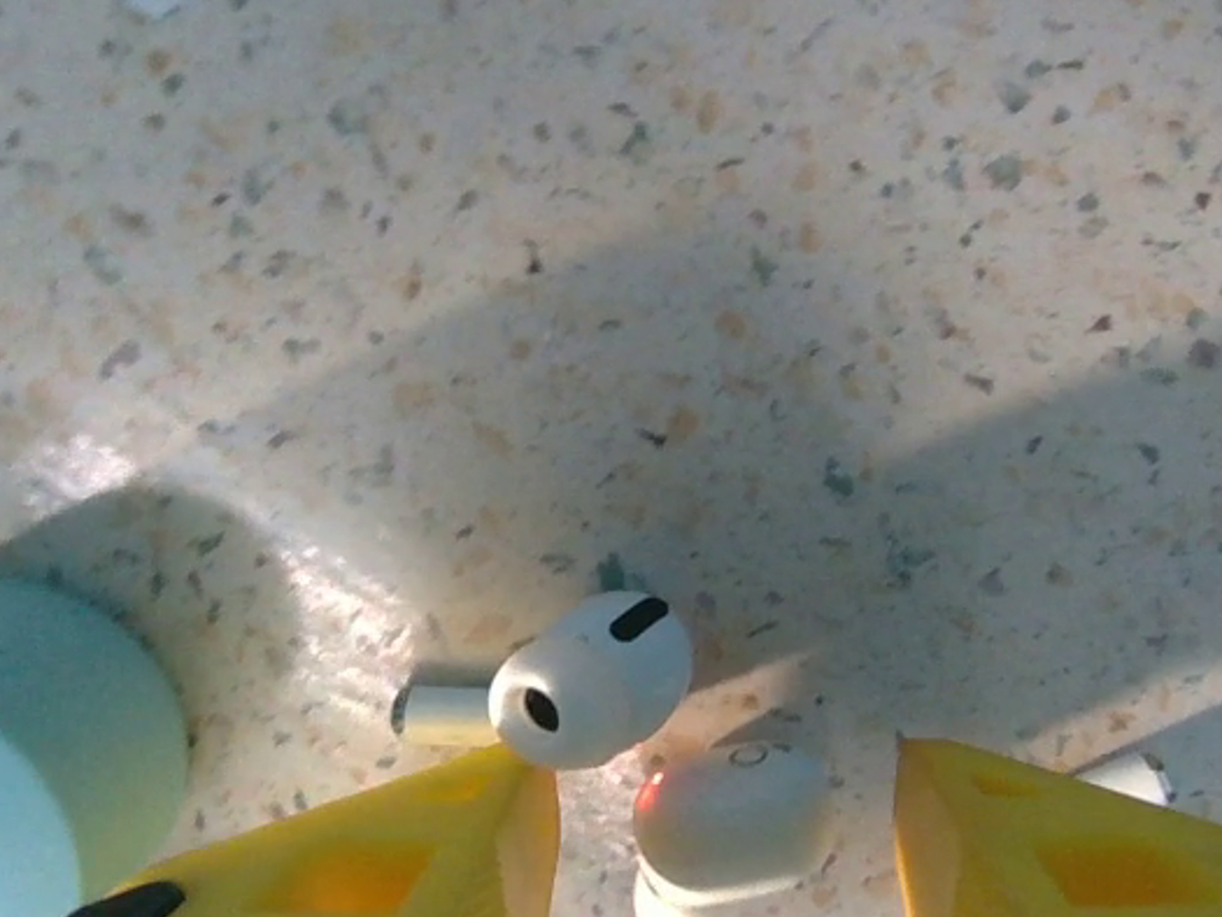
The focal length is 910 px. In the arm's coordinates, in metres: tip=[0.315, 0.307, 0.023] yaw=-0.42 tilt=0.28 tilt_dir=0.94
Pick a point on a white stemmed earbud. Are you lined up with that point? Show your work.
White stemmed earbud: at (599, 683)
Spot straight below the gripper: (725, 776)
Offset right in the picture: about -0.012 m
Offset up in the picture: about 0.014 m
Picture right, in the arm's axes = (cos(yaw), sin(yaw)) = (cos(-0.42), sin(-0.42)) = (0.913, -0.408)
Picture up, in the arm's axes = (-sin(yaw), cos(yaw)) = (0.408, 0.913)
Move = offset right * picture right + offset up * picture up = -0.012 * (0.913, -0.408) + 0.014 * (0.408, 0.913) = (-0.005, 0.018) m
Target = tip + move = (0.315, 0.307) + (-0.005, 0.018) = (0.310, 0.325) m
Length of the move = sqrt((-0.005)^2 + 0.018^2) = 0.019 m
Lined up (within 0.02 m)? 0.019 < 0.02, so yes
